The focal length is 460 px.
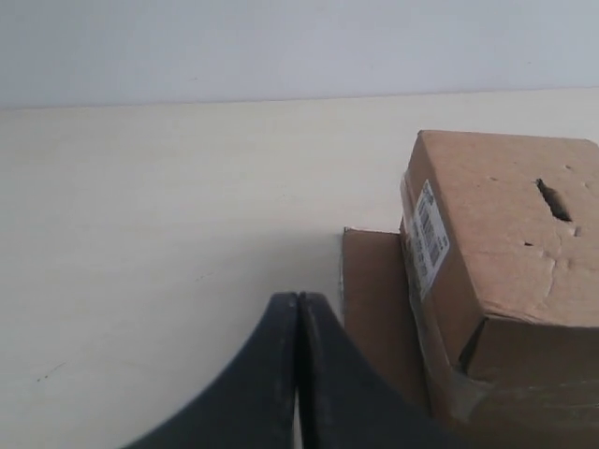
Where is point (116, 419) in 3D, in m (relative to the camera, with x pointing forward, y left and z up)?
(0.274, 0.107, -0.127)

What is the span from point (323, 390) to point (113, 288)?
0.322 metres

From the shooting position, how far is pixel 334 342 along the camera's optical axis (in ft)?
0.294

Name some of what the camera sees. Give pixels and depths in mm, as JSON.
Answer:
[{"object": "white barcode label", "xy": [430, 229], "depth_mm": 295}, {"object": "box", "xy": [505, 253], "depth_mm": 246}]

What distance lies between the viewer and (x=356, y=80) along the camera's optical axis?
2.194 feet

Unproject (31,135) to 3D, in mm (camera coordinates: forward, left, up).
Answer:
(554, 317, 82)

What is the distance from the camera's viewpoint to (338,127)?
1.959 feet

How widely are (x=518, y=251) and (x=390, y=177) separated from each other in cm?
26.1

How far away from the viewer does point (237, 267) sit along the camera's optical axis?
0.380 meters

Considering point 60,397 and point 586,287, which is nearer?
point 586,287

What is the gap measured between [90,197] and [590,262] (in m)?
0.415

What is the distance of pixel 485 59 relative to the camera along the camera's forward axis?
682 millimetres

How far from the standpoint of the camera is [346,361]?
83mm

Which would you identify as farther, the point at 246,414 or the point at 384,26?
the point at 384,26

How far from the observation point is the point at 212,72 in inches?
24.74

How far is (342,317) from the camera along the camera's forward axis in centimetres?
34.1

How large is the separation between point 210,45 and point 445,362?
0.502 metres

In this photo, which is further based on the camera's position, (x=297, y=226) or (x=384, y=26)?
(x=384, y=26)
